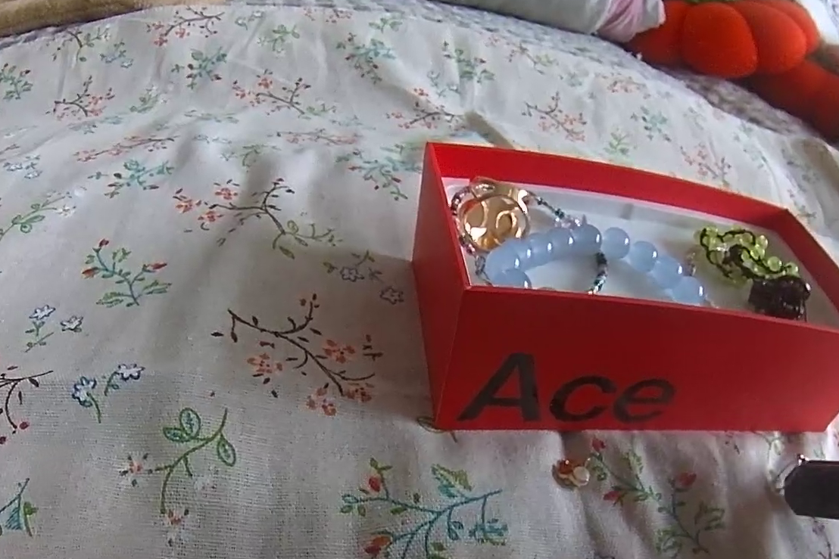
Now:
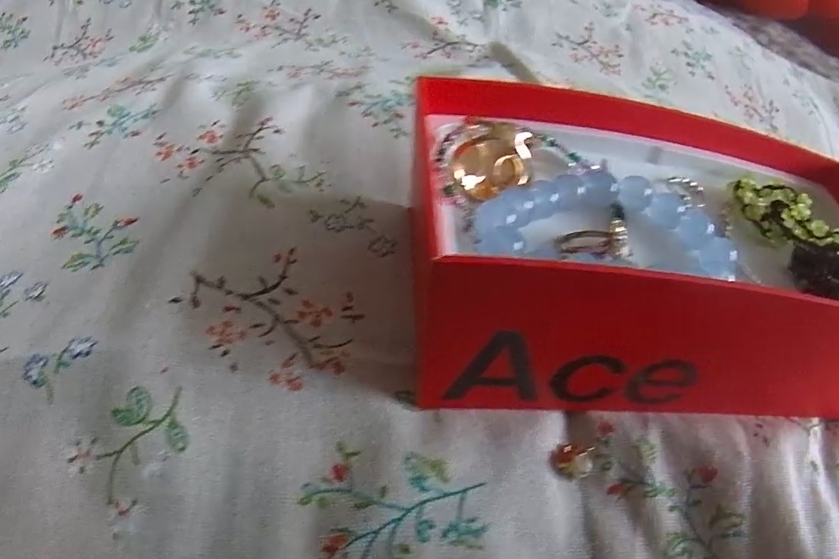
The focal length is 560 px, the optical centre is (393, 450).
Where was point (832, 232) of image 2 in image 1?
[785, 266]
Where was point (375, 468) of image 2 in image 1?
[406, 479]
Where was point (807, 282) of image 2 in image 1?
[765, 310]
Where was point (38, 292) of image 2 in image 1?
[75, 324]
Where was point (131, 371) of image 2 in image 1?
[180, 395]
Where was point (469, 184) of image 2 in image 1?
[476, 236]
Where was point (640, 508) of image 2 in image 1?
[633, 510]
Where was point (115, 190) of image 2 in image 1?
[139, 238]
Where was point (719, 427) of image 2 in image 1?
[695, 439]
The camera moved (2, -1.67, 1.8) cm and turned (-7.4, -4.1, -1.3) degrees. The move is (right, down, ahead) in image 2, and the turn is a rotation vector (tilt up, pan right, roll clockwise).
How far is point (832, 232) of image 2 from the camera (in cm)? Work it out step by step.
Match in image 1: (785, 266)
Lens distortion: too large to triangulate
Depth by eye: about 13.3 cm
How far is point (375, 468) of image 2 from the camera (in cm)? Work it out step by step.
Match in image 1: (406, 479)
Lens distortion: small
Without the rotation = (406, 479) rotated by (7.4, 4.1, 1.3) degrees = (446, 407)
Disparity in x = 446 - 375 = 71 px
Pixels from centre = 446 - 393 = 53 px
Depth = (focal length * move right - pixels from centre * move ahead) / disparity = (560 * 2 - 53 * 1.8) / 71 = (1120 - 95.4) / 71 = 1024.6 / 71 = 14.4 cm
